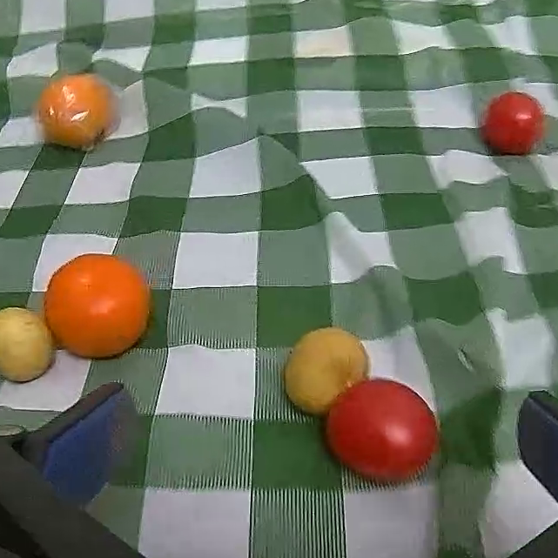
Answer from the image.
[request] To stretch a string straight from the camera to one object, which needs the shorter string, the red tomato @ (x=383, y=430) or the small bare orange @ (x=73, y=108)?
[reply] the red tomato
[request] To shove the small bare orange @ (x=73, y=108) toward the middle of the image, which side of it do you press on, left or right?
[reply] left
[request] Moving straight from the camera at a steady speed, which of the small bare orange @ (x=73, y=108) or the red tomato @ (x=383, y=430) would be reached later?
[reply] the small bare orange
[request] After trading the spots of the small bare orange @ (x=73, y=108) and the red tomato @ (x=383, y=430), which way would the small bare orange @ (x=73, y=108) have moved in the picture, left or right?
[reply] right
[request] Which way should the camera pan to bring the red tomato @ (x=383, y=430) to the centre of the view, left or right?
[reply] right
